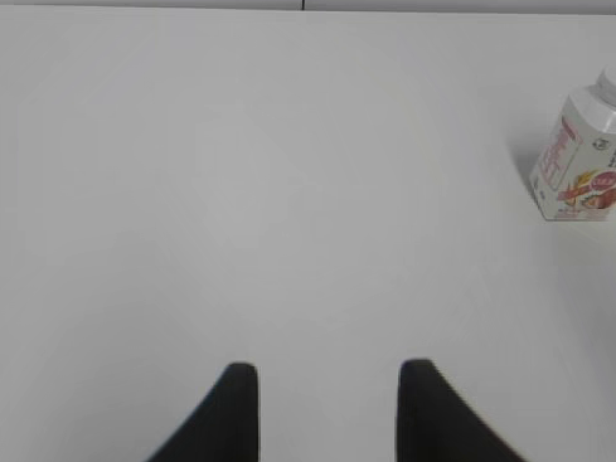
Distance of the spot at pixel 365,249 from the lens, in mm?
That's 397 mm.

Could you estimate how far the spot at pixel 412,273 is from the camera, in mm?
About 386 mm.

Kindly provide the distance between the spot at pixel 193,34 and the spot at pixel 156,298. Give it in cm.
My estimate is 29.4 cm.

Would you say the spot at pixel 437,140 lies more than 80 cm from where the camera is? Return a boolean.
false

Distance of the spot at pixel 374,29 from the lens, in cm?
Its depth is about 58.5 cm.

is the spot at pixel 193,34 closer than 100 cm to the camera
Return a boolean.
true

